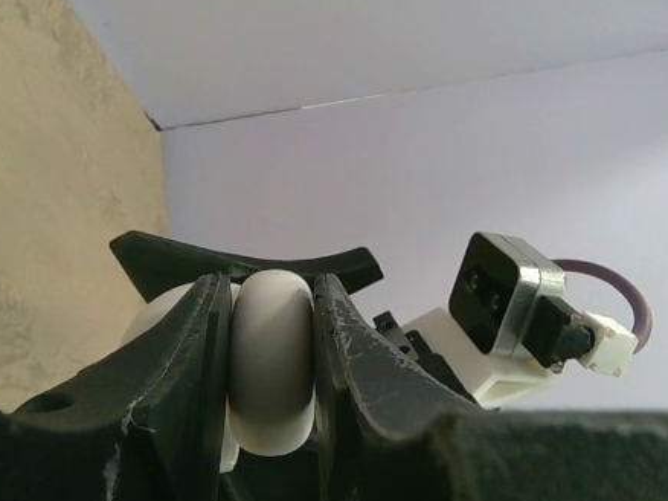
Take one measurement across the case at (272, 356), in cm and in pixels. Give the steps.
Real span ≈ 4.4 cm
Edge pixels: (269, 456), (276, 269)
Span in the image = √((276 − 269)² + (456 − 269)²) = 187 px
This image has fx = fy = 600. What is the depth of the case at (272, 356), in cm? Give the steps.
Depth = focal length × real span ÷ span in the image = 600 × 4.4 ÷ 187 = 14.1 cm
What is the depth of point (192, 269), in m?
0.257
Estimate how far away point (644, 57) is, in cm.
90.0
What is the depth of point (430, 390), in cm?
7.9
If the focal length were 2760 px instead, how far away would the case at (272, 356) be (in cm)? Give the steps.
Depth = focal length × real span ÷ span in the image = 2760 × 4.4 ÷ 187 = 64.9 cm
